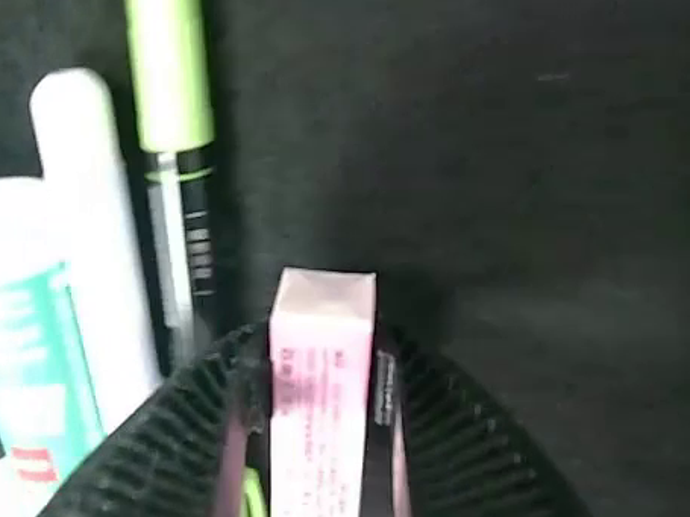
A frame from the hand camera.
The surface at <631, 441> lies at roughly 14.7 centimeters from the camera.
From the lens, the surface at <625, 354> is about 13.7 centimeters away.
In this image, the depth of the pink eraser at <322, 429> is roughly 12.8 centimeters.
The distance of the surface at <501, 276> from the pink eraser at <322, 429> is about 4.5 centimeters.
